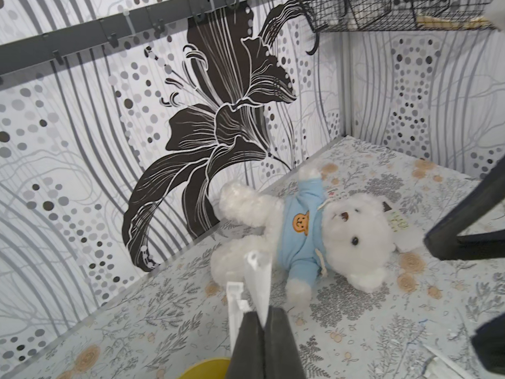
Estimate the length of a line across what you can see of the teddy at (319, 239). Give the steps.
True size ≈ 30.0 cm
Edges: (218, 213), (388, 258)
Size in the image = sqrt((388 - 218)^2 + (258 - 213)^2) = 176 px
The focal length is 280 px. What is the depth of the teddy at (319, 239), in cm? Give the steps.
Depth = focal length * true size / size in the image = 280 * 30.0 / 176 = 47.7 cm
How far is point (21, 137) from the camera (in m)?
0.40
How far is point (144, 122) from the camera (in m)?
0.51
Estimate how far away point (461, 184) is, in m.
0.59
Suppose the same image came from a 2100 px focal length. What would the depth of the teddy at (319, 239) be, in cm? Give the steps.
Depth = focal length * true size / size in the image = 2100 * 30.0 / 176 = 358.0 cm
